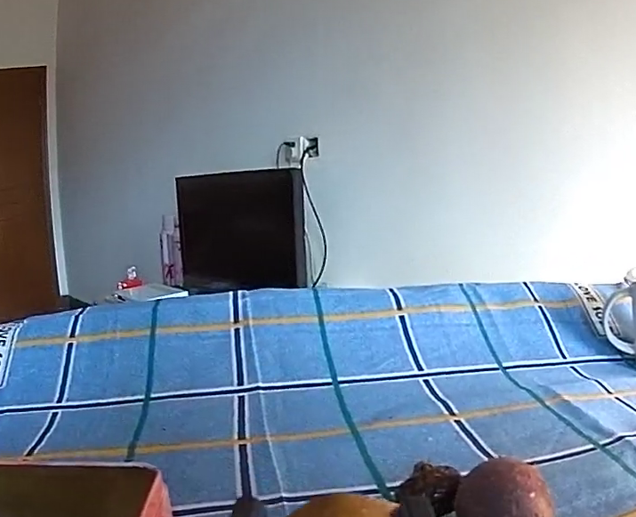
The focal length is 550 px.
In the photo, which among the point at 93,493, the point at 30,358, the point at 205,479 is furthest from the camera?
the point at 30,358

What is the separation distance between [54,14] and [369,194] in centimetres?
376.7

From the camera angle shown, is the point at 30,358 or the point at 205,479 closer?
the point at 205,479

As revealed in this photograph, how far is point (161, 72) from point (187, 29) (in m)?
0.314

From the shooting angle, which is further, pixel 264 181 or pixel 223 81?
pixel 223 81

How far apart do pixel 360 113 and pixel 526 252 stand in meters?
0.701

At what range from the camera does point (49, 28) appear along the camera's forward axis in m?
3.916

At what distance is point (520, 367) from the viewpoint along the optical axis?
0.467m

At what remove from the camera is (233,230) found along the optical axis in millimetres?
1993

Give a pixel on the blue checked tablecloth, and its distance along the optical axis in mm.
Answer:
[311,374], 448 mm

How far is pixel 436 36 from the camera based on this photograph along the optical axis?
1.471m

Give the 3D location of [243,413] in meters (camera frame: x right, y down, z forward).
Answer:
(-0.057, 0.116, 0.396)

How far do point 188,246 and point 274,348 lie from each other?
1.863 metres

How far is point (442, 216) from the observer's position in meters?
1.535

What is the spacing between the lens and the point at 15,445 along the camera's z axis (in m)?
0.342

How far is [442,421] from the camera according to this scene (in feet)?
1.223

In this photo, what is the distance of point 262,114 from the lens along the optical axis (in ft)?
6.824

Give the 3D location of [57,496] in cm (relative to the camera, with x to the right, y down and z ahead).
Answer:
(-13.5, 11.4, 23.5)

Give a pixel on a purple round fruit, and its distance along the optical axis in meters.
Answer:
(504, 509), 0.207 meters
